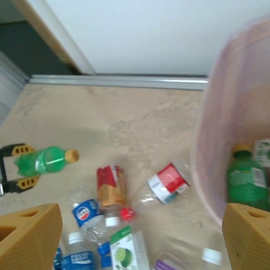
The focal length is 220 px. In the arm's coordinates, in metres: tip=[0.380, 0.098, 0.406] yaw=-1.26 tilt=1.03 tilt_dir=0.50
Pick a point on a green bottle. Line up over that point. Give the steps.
Green bottle: pixel (245, 180)
Where the gripper would land: (202, 253)
Gap right in the picture ≈ 0.084 m
Gap up in the picture ≈ 0.097 m
Picture right, in the arm's axes = (cos(yaw), sin(yaw)) = (cos(-1.26), sin(-1.26)) = (0.306, -0.952)
Picture up, in the arm's axes = (-sin(yaw), cos(yaw)) = (0.952, 0.306)
Move = gap right × picture right + gap up × picture up = 0.084 × (0.306, -0.952) + 0.097 × (0.952, 0.306) = (0.118, -0.050) m
Target = tip + move = (0.380, 0.098) + (0.118, -0.050) = (0.498, 0.048) m
Distance to move = √(0.118² + (-0.050)²) = 0.128 m
Already lined up (within 0.02 m)? 0.128 ≥ 0.02, so no
